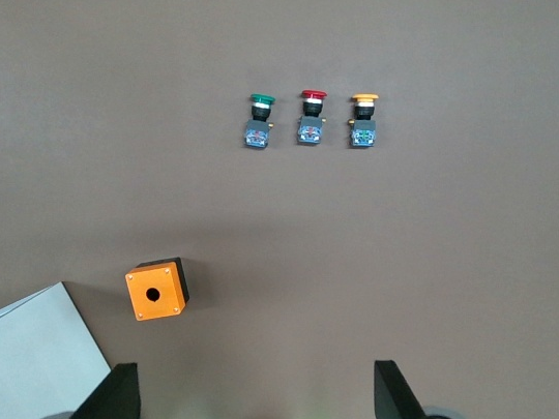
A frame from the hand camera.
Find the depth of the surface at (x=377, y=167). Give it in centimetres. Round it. 65
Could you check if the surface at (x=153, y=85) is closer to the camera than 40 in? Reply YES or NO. YES
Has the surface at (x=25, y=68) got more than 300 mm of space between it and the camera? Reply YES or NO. YES
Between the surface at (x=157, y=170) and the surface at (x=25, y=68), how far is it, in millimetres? 257
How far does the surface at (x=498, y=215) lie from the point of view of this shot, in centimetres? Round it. 65
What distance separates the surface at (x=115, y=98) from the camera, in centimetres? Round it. 64
